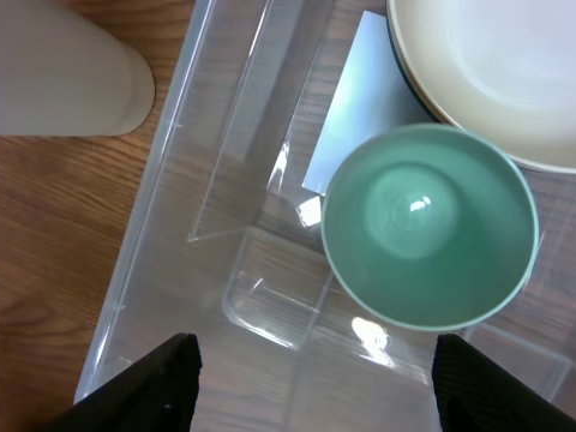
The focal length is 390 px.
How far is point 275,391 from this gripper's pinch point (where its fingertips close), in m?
0.235

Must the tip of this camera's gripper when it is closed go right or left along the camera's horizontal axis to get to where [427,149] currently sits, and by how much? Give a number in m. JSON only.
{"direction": "right", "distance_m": 0.055}

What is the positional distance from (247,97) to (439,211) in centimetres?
11.1

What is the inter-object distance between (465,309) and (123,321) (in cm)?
14.5

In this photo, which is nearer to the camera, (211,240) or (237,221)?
(211,240)

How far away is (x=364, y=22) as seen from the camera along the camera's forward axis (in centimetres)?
25.2

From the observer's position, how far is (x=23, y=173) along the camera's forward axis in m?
0.326

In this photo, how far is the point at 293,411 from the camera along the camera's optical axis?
1.000 ft

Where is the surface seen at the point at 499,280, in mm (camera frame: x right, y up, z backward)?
(83, -25, -147)

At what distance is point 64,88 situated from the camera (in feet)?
0.684

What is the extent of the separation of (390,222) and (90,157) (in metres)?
0.244

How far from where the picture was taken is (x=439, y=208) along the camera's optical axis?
0.605ft

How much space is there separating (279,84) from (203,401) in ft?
0.833

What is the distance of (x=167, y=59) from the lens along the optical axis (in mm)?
294

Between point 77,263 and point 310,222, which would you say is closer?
point 310,222

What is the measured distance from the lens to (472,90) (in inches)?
8.13

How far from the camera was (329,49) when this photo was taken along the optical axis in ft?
0.856

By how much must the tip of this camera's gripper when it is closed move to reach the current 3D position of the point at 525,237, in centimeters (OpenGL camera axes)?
(8.5, 2.6, -4.7)

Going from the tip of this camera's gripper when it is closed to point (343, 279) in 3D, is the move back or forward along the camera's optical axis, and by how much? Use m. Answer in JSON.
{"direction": "forward", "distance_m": 0.062}

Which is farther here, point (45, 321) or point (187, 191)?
point (45, 321)

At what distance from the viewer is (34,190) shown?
0.326m

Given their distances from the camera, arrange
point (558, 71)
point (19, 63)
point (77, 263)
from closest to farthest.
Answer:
point (19, 63) → point (558, 71) → point (77, 263)

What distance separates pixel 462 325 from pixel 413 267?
0.144 feet

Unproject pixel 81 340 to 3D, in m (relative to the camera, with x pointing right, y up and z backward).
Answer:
(-0.174, -0.105, -0.337)

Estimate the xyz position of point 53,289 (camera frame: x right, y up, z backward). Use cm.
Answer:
(-19.6, -6.2, -33.5)

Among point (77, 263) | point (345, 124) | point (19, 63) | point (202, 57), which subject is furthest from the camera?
point (77, 263)

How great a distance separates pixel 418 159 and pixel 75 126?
0.203m
